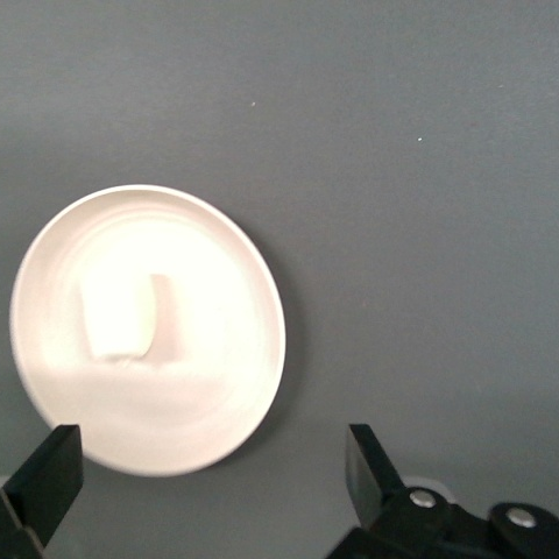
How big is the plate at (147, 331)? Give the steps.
Actual size ≈ 19.6 cm
Opposite edges: (147, 185), (147, 475)
Size in pixels = 475 − 185 = 290 px
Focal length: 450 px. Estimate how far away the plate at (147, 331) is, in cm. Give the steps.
Depth = focal length × actual size / size in pixels = 450 × 19.6 / 290 = 30.4 cm
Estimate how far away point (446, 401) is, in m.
0.285
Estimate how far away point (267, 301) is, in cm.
28.2
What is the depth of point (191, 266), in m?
0.303
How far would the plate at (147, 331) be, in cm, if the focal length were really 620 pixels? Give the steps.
Depth = focal length × actual size / size in pixels = 620 × 19.6 / 290 = 41.9 cm
